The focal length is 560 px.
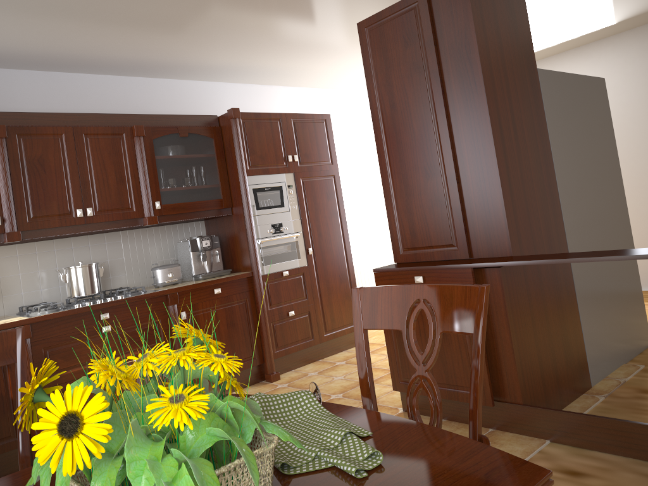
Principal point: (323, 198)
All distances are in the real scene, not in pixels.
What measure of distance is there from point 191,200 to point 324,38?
1549 millimetres

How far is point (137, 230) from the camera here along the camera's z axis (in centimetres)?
423

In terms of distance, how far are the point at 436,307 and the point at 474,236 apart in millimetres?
1798

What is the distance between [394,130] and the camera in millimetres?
3094

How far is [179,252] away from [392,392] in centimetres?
188

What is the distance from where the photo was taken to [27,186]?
11.0 ft

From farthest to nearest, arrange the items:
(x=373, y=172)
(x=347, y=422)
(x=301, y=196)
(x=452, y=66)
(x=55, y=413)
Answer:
(x=373, y=172) → (x=301, y=196) → (x=452, y=66) → (x=347, y=422) → (x=55, y=413)

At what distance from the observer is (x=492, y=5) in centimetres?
284

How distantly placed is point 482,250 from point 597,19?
309cm

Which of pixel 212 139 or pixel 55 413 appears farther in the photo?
pixel 212 139

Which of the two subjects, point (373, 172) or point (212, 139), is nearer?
point (212, 139)

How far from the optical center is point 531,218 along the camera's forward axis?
9.22 feet

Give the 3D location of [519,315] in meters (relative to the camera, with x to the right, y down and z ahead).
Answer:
(0.92, 0.55, 2.62)

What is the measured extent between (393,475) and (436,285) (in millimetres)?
436

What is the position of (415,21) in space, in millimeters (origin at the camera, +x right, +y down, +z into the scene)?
(478, -926, 2925)

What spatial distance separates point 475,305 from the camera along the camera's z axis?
3.26ft

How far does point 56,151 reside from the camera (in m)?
3.48

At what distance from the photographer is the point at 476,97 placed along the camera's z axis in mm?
2723

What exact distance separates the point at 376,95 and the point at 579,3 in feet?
7.08

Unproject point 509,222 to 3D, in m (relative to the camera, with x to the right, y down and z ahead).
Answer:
(0.88, 0.12, 2.67)

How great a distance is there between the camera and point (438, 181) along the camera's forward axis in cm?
290

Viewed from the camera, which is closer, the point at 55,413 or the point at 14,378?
the point at 55,413

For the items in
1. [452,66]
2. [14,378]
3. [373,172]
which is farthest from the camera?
[373,172]
